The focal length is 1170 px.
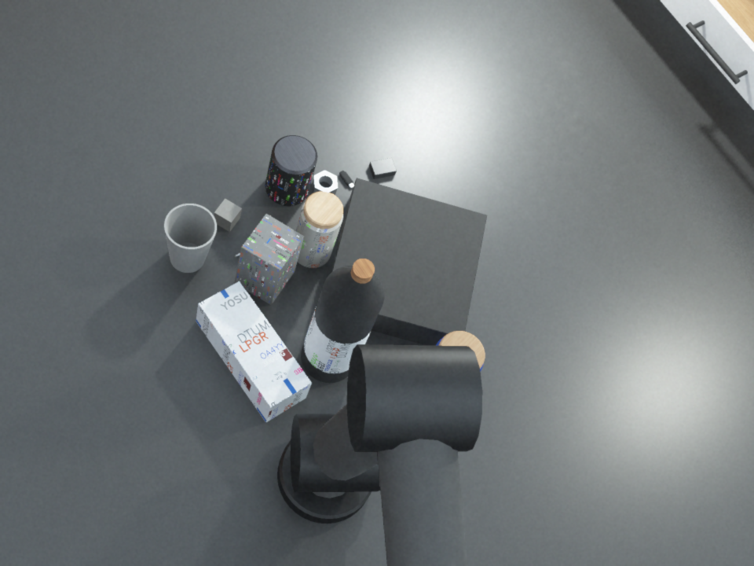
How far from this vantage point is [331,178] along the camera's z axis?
6.467 feet

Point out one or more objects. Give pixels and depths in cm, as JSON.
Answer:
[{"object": "block", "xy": [382, 168], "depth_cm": 200.6}, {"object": "bottle", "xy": [342, 320], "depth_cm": 162.6}]

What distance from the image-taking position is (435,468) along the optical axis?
46.43 inches

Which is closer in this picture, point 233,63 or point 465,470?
point 465,470

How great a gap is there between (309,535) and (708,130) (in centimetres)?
109.1

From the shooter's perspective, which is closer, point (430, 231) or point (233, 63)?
point (430, 231)

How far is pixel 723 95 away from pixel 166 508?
1.312 metres

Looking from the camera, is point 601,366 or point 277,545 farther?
point 601,366

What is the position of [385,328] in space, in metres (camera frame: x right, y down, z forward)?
(0.013, 0.073, 1.867)

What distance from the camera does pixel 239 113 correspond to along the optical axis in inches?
79.45

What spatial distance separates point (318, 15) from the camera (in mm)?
2145

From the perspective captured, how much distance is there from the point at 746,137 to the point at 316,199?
904mm

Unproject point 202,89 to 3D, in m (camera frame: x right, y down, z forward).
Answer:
(-0.303, -0.335, 2.025)

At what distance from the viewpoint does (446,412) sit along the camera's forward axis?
3.818 feet

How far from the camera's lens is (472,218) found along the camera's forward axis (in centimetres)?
193.9

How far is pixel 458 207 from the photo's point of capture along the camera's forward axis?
1943 millimetres

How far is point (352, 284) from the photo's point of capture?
1.591 m

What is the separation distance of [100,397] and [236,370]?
0.674ft
